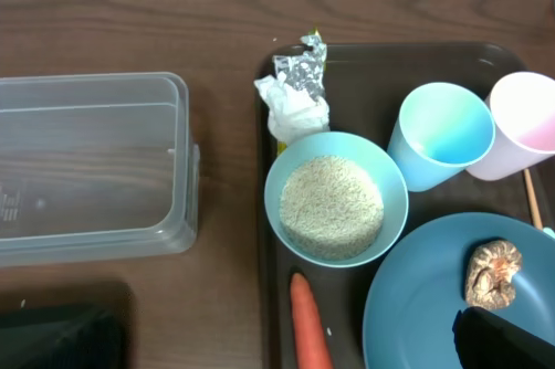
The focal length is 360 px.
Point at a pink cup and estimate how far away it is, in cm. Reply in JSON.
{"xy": [535, 109], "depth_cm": 31.5}
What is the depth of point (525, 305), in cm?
31.3
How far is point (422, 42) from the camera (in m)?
0.412
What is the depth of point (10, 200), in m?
0.341
